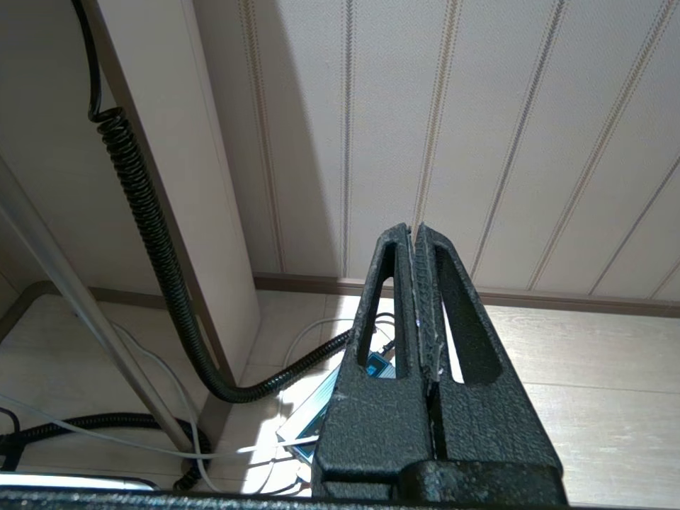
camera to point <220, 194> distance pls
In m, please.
Close to 0.656m.
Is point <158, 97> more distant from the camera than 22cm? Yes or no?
Yes.
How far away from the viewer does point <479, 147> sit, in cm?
Around 63.8cm.
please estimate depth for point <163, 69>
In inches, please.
Estimated at 18.2in.
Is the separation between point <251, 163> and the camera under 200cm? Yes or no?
Yes.
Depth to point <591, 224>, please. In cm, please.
69.0cm from the camera.
